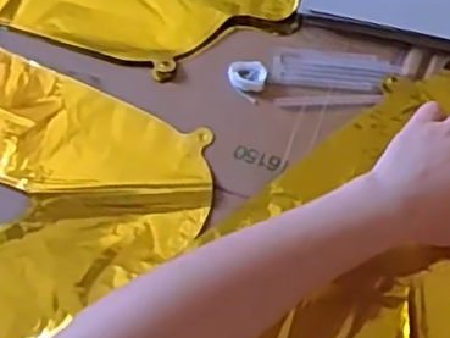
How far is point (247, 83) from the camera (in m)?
0.56
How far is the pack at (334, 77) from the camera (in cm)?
56.5
